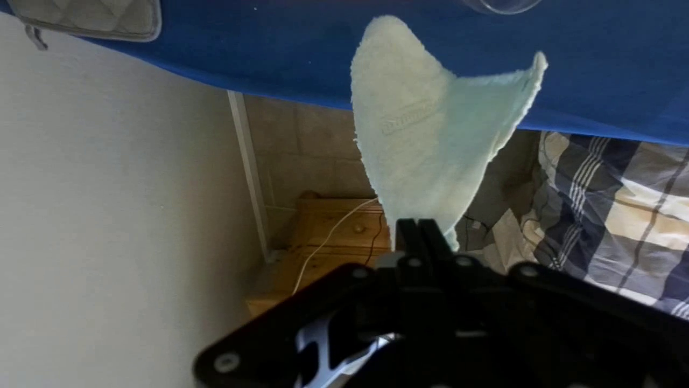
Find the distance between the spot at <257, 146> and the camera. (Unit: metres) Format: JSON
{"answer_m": 1.70}
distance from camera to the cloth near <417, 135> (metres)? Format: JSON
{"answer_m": 0.19}
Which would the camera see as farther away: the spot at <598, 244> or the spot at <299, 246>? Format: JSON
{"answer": "spot at <299, 246>"}
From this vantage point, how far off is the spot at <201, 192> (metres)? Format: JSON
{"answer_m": 1.35}
